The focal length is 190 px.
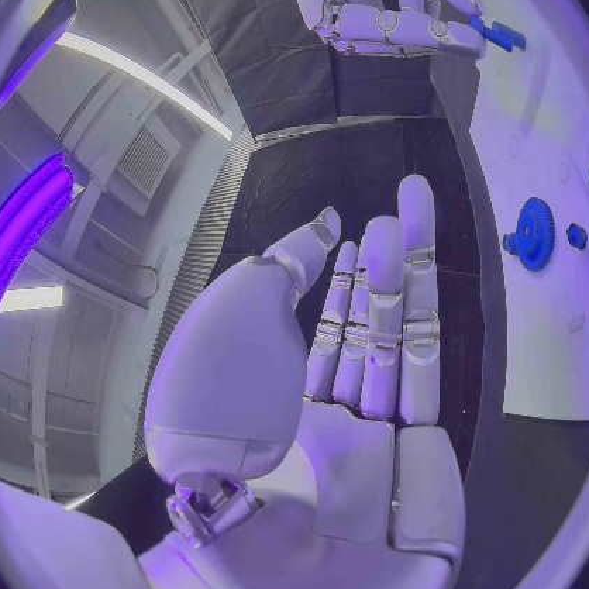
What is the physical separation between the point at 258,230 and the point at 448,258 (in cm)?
88.0

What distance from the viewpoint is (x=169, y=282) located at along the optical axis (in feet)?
3.738

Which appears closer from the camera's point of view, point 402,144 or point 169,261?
point 402,144

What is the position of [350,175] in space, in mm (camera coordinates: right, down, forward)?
(277, -474, 863)

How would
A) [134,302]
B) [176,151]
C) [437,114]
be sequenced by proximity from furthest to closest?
[176,151] > [134,302] > [437,114]

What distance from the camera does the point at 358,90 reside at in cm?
82.6

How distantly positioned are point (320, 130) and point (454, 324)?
3.752 ft

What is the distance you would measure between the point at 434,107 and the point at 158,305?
6.559 feet

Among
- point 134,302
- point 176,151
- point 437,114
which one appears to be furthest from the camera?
point 176,151

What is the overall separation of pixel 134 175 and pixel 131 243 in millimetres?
476

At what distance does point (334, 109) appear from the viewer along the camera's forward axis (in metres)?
0.955

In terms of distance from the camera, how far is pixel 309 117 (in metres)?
1.041

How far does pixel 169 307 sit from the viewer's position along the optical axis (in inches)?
42.13

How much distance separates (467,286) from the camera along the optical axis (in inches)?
21.35

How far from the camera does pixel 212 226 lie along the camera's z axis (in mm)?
1148

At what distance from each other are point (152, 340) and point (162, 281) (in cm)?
34.5

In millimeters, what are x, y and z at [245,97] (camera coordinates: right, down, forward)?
(-318, -1029, 982)

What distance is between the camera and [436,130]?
74.2 cm

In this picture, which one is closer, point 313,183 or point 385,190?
point 385,190

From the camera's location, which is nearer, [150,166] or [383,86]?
[383,86]

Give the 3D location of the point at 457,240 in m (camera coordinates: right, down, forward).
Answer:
(0.651, -0.171, 0.595)

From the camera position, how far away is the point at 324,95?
0.893 meters

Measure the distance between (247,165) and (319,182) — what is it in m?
0.623
